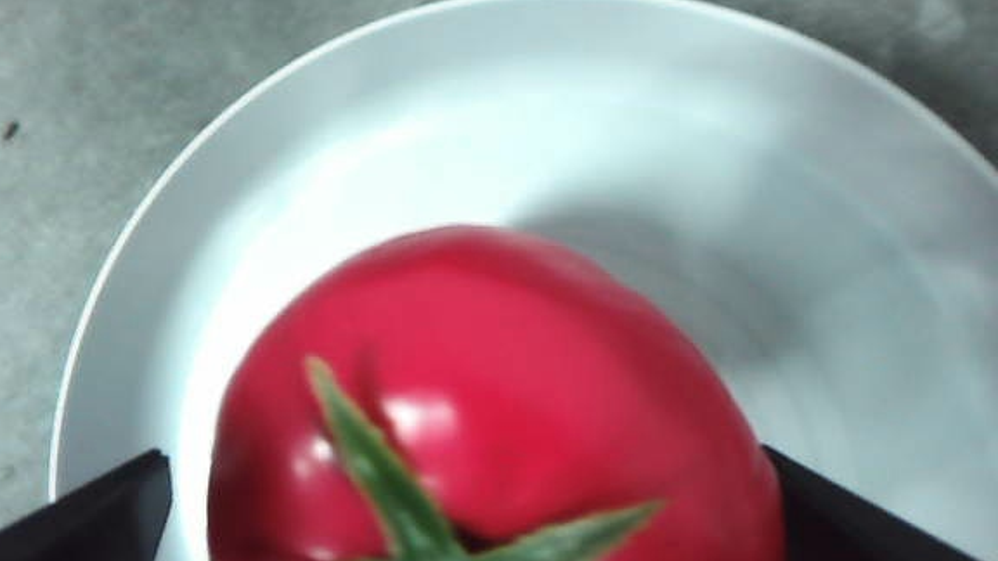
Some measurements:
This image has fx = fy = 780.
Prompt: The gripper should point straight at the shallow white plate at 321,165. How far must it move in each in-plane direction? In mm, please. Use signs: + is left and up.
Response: (28, 39)

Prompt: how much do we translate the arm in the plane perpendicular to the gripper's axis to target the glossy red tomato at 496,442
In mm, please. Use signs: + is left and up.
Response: (-3, 26)

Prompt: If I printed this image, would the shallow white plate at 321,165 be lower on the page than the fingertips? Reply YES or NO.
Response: NO

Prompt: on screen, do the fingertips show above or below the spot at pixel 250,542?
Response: above

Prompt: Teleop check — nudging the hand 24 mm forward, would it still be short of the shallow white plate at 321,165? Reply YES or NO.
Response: YES

